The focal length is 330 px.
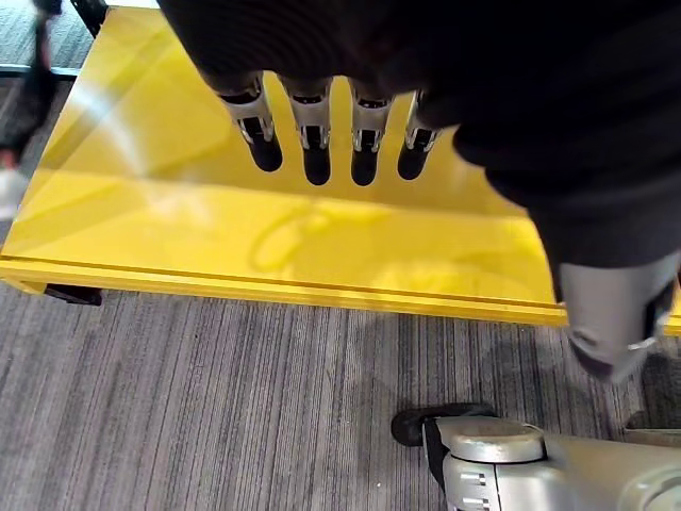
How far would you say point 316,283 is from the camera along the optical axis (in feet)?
1.345

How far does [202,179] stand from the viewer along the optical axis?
17.59 inches

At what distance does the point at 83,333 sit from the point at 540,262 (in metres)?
0.729

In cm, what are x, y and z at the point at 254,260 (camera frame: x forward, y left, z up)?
(41.5, 11.6, 1.8)

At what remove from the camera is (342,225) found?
440 mm

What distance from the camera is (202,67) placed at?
0.251 feet

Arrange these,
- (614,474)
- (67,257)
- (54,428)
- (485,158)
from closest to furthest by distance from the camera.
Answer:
1. (485,158)
2. (614,474)
3. (67,257)
4. (54,428)

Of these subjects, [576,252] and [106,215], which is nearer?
[576,252]

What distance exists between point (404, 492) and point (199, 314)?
45.3 centimetres

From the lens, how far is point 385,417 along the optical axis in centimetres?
55.4

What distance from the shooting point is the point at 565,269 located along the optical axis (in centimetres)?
8.2

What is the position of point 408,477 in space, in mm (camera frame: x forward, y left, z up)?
(529, -97, -324)

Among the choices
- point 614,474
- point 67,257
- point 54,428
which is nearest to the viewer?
point 614,474

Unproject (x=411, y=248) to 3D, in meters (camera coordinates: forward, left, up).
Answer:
(0.432, -0.083, 0.034)

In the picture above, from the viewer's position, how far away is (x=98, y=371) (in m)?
0.554

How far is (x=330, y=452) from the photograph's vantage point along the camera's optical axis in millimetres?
534

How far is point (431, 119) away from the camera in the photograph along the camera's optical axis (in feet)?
0.225

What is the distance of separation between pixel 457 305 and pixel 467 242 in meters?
0.087

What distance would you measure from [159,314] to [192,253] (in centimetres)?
24.8

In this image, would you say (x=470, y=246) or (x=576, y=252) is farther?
(x=470, y=246)

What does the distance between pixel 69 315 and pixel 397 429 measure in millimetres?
599

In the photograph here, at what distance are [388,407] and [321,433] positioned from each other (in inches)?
4.68

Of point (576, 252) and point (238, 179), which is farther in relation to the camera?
point (238, 179)
